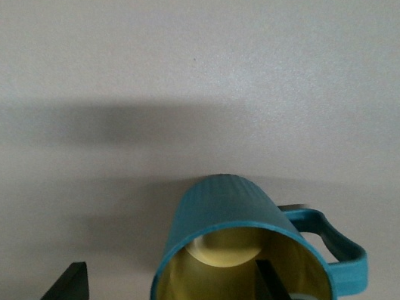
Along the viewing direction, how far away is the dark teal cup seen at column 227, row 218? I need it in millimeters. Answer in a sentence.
As far as I can tell, the dark teal cup seen at column 227, row 218 is 132 mm from the camera.

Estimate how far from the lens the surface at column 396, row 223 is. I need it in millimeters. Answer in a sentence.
The camera's distance to the surface at column 396, row 223 comes out to 219 mm.

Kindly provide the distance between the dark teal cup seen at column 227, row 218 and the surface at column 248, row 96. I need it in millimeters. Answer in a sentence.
The vector from the dark teal cup seen at column 227, row 218 to the surface at column 248, row 96 has a length of 101 mm.

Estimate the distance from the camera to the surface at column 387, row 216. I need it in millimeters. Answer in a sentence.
The distance between the lens and the surface at column 387, row 216 is 219 mm.

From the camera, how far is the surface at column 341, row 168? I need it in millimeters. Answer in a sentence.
The distance between the lens and the surface at column 341, row 168 is 213 mm.

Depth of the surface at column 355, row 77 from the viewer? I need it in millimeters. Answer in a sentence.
The camera's distance to the surface at column 355, row 77 comes out to 203 mm.

